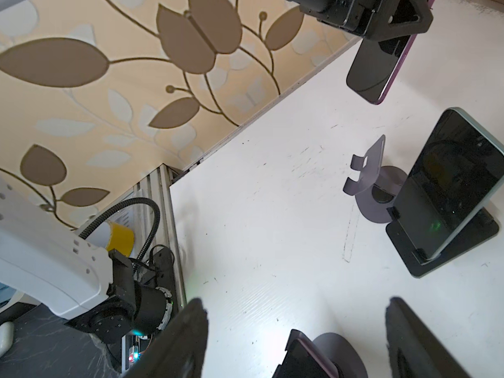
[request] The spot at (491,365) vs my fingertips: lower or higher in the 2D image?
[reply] Lower
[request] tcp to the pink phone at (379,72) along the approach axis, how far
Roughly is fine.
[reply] Around 24 cm
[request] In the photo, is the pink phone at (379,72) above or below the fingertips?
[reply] Above
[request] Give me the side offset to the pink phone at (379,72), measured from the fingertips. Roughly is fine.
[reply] Right by 9 cm
